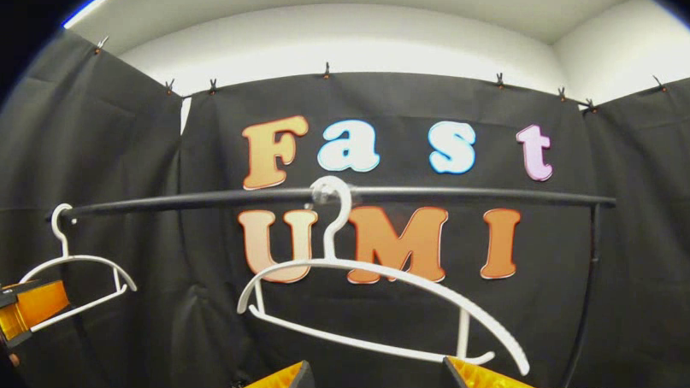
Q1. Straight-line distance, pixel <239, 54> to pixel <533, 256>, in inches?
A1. Just about 79.8 in.

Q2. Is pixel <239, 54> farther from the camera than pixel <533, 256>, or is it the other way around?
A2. Pixel <239, 54>, by depth.

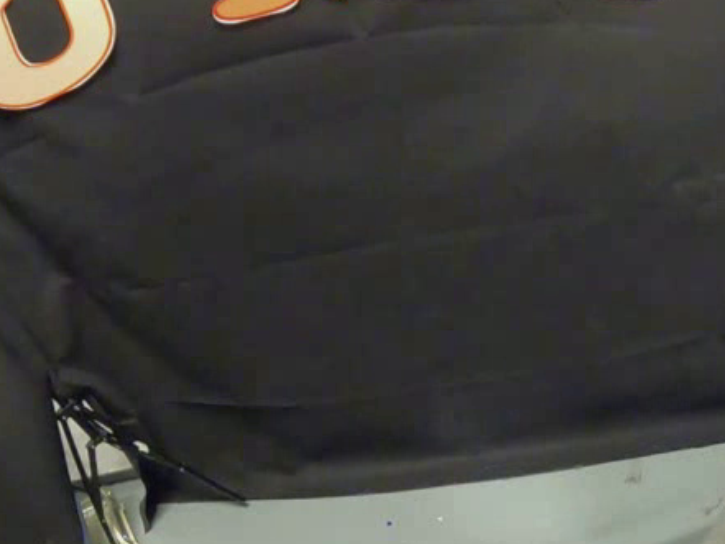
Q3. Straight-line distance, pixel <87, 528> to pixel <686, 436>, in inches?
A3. Just about 58.1 in.

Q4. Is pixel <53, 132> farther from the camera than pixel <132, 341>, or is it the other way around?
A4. Pixel <132, 341>, by depth.

